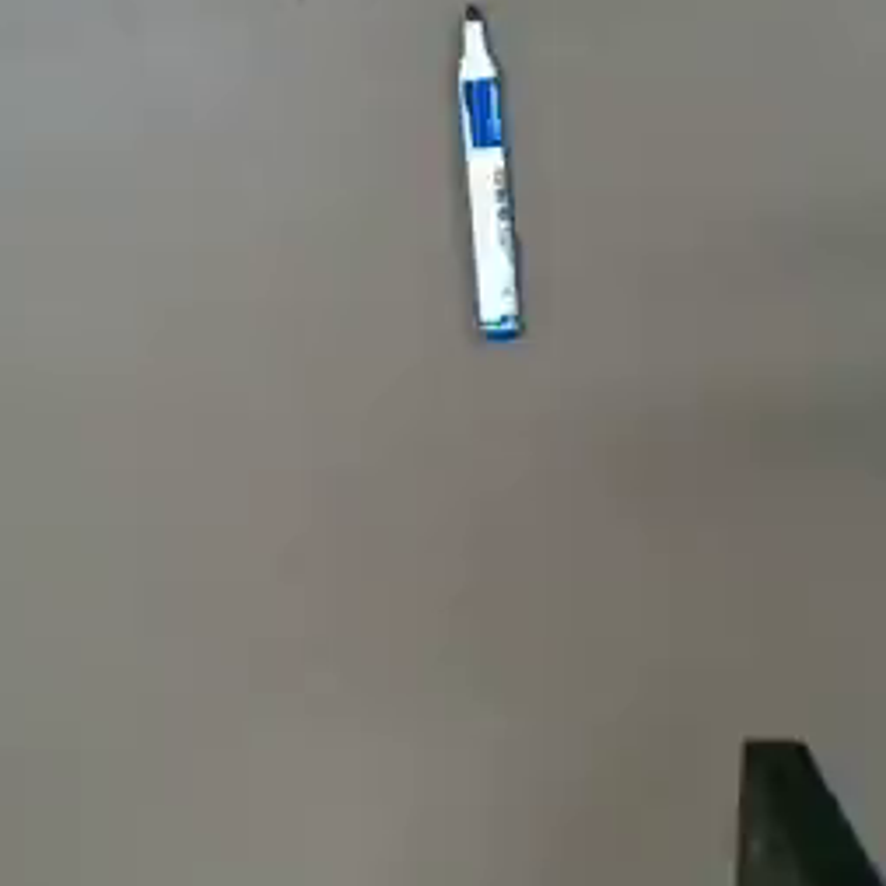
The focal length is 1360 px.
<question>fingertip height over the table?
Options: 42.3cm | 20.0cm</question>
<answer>42.3cm</answer>
